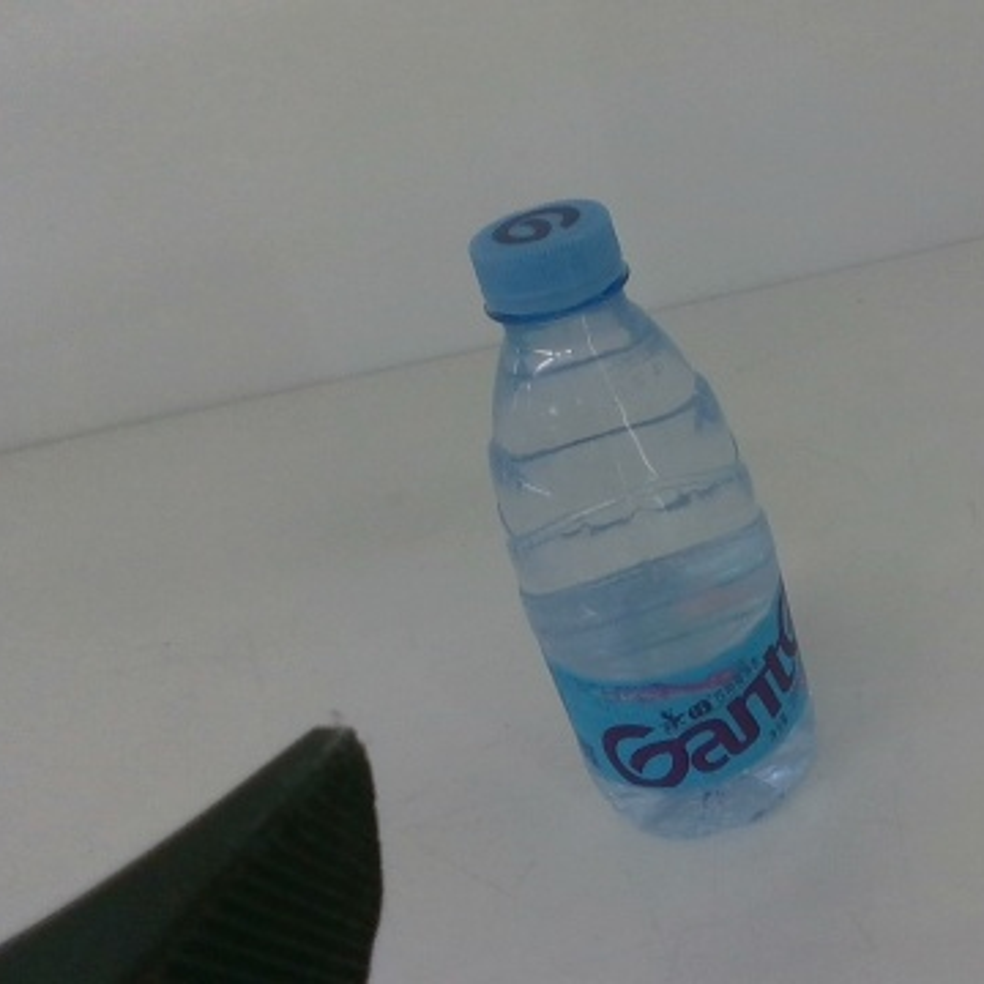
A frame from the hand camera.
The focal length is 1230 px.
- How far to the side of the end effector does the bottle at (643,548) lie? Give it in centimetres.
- Estimate: 1.6cm to the left.
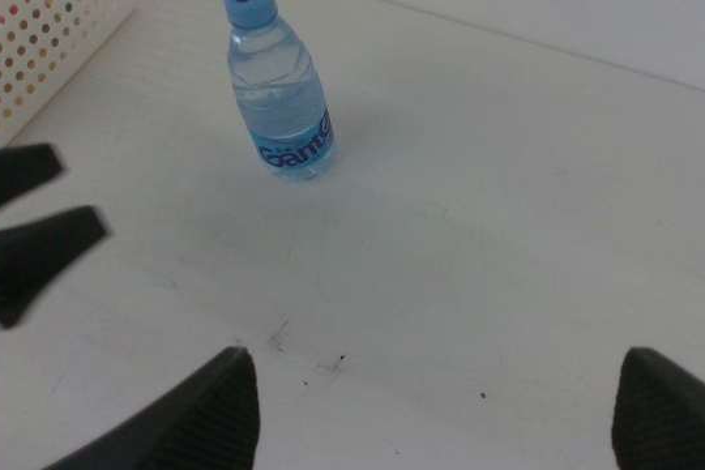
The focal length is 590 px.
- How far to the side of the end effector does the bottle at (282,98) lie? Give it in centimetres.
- Estimate: 9.3cm to the left.
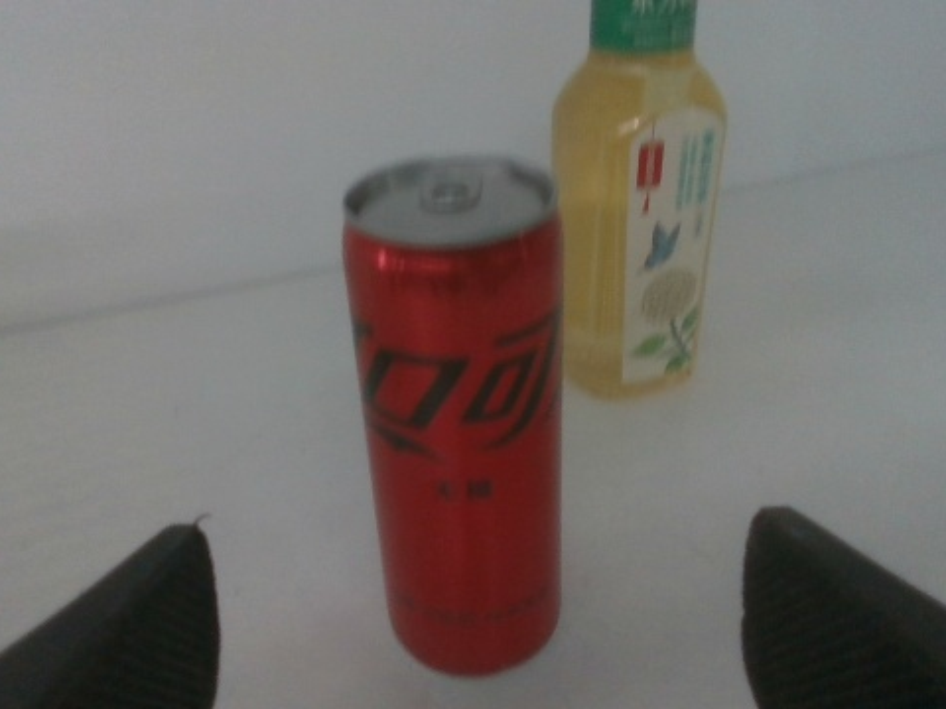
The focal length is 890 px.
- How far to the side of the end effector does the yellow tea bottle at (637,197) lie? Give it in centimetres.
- Estimate: 7.2cm to the right.
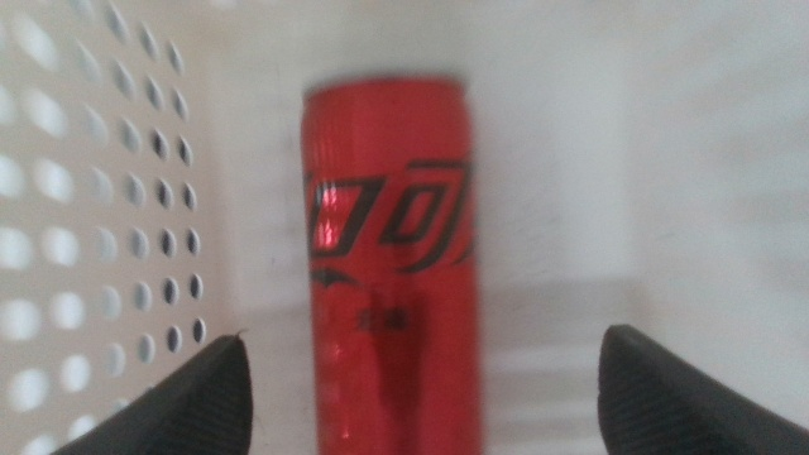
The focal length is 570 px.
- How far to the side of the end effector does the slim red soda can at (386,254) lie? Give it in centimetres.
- Estimate: 1.0cm to the left.
